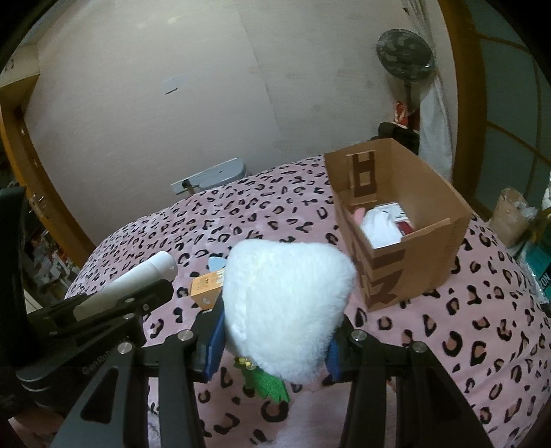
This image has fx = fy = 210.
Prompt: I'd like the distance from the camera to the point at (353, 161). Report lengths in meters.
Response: 0.342

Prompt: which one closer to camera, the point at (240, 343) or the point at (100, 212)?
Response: point at (240, 343)

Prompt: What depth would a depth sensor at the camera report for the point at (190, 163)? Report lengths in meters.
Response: 1.276

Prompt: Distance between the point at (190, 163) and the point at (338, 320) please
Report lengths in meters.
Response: 1.422

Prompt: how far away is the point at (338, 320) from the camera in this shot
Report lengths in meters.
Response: 0.079

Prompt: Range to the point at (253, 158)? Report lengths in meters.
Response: 1.312

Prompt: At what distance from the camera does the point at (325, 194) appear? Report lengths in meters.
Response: 0.519

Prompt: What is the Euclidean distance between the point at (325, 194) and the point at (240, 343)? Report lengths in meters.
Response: 0.486

